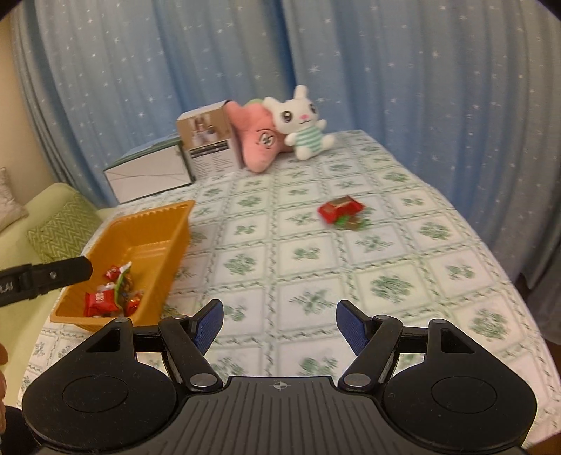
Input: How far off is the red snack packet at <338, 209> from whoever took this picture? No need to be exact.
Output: The depth is 41 cm.
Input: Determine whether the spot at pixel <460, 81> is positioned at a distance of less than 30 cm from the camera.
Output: No
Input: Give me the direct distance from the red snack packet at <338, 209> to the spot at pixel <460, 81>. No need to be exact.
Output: About 71 cm.
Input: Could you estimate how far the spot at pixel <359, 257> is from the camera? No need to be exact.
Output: Somewhere near 36 cm.
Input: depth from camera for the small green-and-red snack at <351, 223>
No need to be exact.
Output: About 40 cm.
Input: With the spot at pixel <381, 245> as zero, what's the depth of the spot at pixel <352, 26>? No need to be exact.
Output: by 23 cm
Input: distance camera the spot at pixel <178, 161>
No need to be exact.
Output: I'd estimate 65 cm.
